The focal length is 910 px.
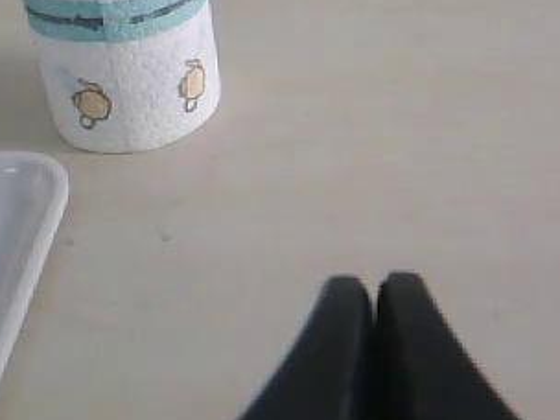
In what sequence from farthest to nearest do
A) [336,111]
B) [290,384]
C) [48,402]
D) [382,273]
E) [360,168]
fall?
1. [336,111]
2. [360,168]
3. [382,273]
4. [48,402]
5. [290,384]

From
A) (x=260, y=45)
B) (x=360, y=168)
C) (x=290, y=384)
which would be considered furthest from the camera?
(x=260, y=45)

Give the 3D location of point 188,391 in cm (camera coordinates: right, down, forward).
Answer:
(-3.1, 6.3, 33.6)

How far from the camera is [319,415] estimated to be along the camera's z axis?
85mm

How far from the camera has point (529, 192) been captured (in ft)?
1.288

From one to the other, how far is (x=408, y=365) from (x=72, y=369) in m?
0.273

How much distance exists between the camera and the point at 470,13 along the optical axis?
507 mm

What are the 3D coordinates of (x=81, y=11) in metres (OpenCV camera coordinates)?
(-0.083, -0.084, 0.389)

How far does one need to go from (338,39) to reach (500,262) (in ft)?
0.613

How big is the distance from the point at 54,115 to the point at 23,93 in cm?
4.9

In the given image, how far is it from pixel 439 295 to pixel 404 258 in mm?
24

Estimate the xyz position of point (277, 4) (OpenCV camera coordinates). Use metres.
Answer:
(-0.002, -0.122, 0.534)

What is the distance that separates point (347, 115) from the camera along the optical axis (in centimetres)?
44.6

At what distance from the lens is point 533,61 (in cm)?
46.5

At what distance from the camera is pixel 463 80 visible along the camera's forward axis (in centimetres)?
46.0

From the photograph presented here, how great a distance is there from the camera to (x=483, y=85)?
0.454 meters

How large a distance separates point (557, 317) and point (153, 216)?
0.175m

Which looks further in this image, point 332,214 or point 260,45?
point 260,45

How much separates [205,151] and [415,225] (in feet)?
0.363

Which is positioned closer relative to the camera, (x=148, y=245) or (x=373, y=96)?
(x=148, y=245)

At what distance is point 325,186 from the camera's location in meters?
0.408

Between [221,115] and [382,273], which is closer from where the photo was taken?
[382,273]

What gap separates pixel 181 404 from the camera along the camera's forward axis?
0.332 m
